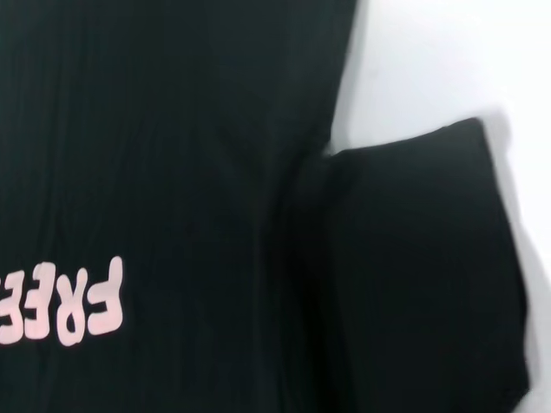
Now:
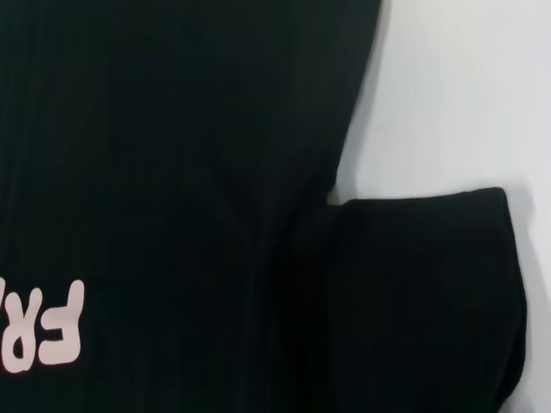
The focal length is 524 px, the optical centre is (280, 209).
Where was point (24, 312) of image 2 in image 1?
[73, 291]
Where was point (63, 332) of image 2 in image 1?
[107, 304]
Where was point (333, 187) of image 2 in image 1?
[328, 142]
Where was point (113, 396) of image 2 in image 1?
[153, 354]
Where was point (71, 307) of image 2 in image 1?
[112, 281]
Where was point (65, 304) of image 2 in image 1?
[107, 279]
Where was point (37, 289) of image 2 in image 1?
[83, 269]
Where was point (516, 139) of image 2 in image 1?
[491, 70]
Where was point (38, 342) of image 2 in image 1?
[87, 315]
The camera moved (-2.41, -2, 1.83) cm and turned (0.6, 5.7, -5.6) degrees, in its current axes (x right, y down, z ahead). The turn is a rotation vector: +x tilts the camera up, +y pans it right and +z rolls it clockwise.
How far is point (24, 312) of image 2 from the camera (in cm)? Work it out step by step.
In image 1: (73, 291)
Lens distortion: small
Corrected for the turn = (73, 291) rotated by (-0.6, -5.7, 5.6) degrees = (2, 276)
Disparity in y = 276 - 312 = -36 px
Pixels from centre = 276 - 209 = 67 px
Depth = (focal length · move down - pixels from centre · move ahead) / disparity = (524 · (-2) - 67 · 1.83) / (-36) = (-1048 - 122.61) / (-36) = -1170.61 / (-36) = 32.5 cm
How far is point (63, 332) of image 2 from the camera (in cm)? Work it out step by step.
In image 1: (107, 304)
Lens distortion: small
Corrected for the turn = (107, 304) rotated by (-0.6, -5.7, 5.6) degrees = (37, 293)
Disparity in y = 293 - 332 = -39 px
Pixels from centre = 293 - 209 = 84 px
Depth = (focal length · move down - pixels from centre · move ahead) / disparity = (524 · (-2) - 84 · 1.83) / (-39) = (-1048 - 153.72) / (-39) = -1201.72 / (-39) = 30.8 cm
